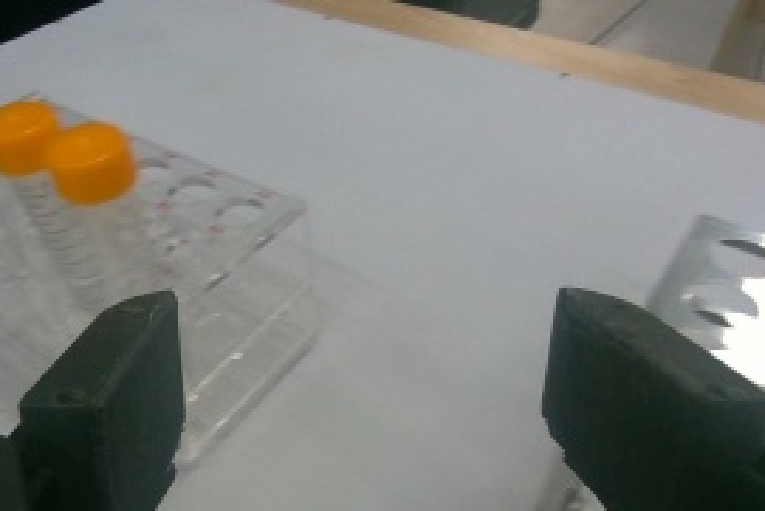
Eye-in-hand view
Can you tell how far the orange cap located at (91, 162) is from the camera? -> roughly 14.5 cm
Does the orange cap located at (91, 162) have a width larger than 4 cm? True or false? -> false
